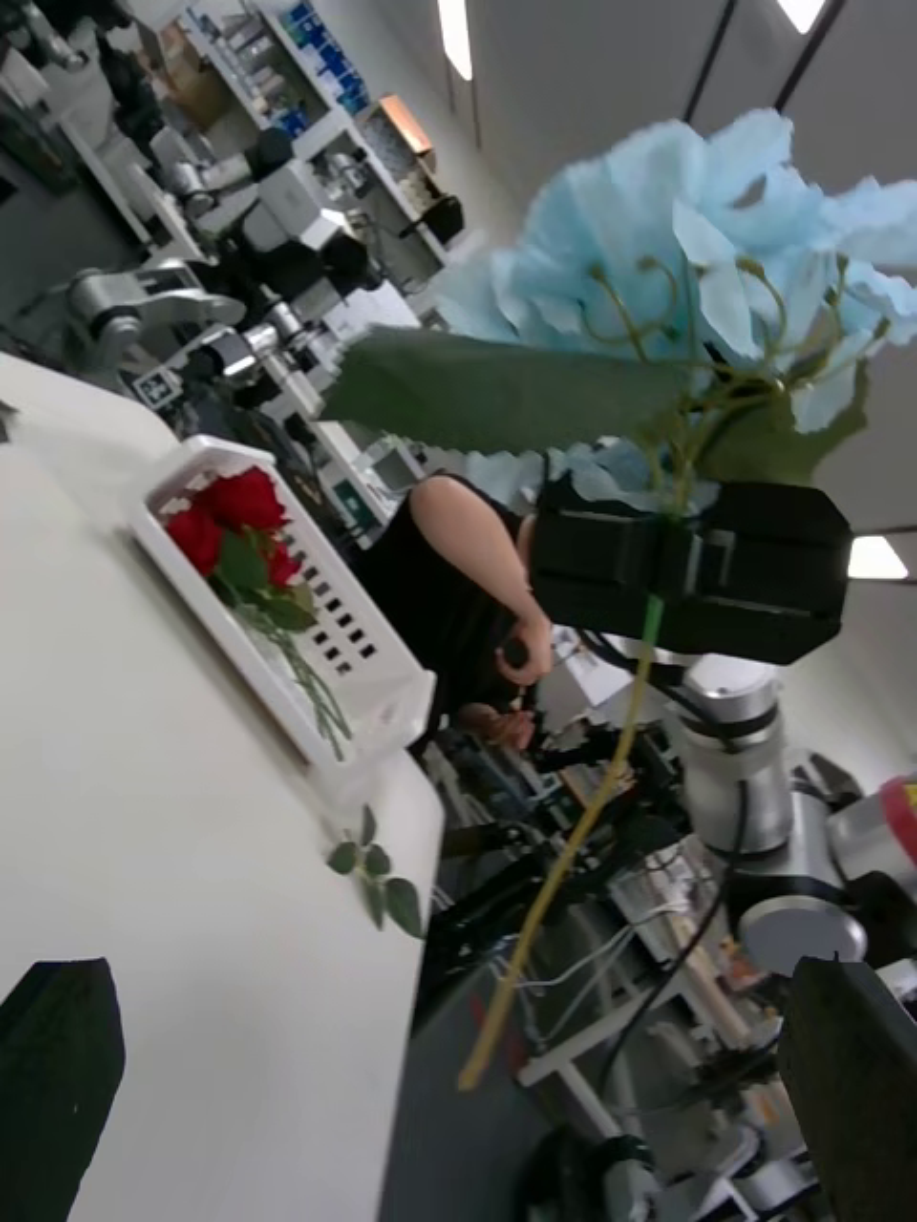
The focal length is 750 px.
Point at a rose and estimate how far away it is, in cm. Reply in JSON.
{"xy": [195, 531], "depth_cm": 73.6}
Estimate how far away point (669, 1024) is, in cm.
440.1
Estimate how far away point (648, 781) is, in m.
1.120
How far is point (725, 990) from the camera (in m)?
2.736
